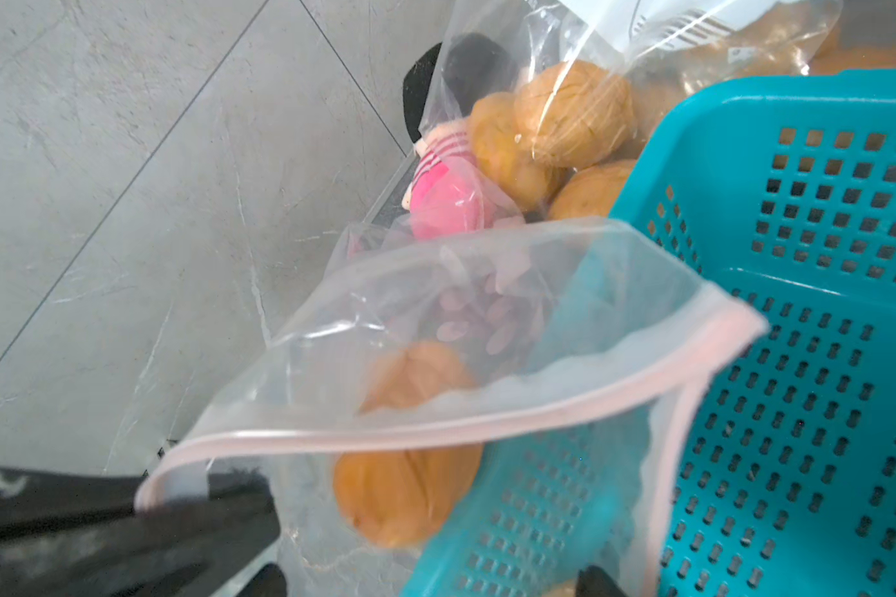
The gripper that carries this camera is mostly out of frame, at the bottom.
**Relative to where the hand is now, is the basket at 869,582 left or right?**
right

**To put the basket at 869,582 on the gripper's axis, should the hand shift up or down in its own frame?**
down

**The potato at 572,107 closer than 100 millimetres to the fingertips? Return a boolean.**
False

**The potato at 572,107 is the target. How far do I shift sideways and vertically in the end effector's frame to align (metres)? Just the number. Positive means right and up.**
0.072, 0.088

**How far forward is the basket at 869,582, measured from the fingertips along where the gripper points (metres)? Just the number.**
0.069

